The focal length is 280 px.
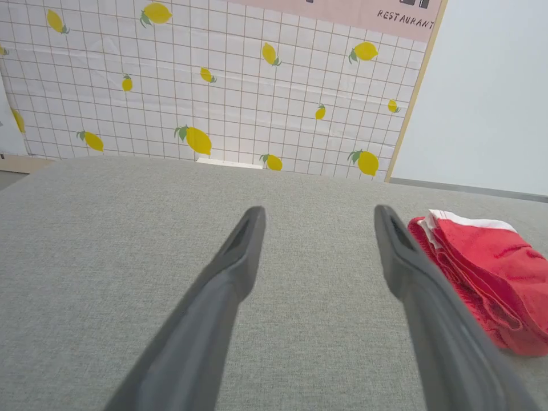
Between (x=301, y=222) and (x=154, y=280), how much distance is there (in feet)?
0.540

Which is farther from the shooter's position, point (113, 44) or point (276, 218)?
point (113, 44)

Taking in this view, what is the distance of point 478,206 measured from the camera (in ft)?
1.425

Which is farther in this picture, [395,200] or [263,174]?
[263,174]

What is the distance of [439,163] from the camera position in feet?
3.641

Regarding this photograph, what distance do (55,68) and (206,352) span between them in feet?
3.607

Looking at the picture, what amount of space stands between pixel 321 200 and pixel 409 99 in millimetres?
680

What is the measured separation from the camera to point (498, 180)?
1145mm

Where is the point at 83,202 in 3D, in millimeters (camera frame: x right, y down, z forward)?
(-224, -4, 351)

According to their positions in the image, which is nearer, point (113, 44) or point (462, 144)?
point (113, 44)

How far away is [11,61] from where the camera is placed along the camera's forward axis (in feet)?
2.774

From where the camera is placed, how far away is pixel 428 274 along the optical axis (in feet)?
0.244

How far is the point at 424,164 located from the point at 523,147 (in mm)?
442

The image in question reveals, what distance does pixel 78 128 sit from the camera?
3.139 ft

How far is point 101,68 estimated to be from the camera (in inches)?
33.49

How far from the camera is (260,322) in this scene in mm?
227

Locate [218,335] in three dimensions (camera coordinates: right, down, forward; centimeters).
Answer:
(-1.4, 3.2, 7.1)

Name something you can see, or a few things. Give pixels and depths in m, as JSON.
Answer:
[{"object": "lemon-print partition", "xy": [200, 85], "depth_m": 0.864}]
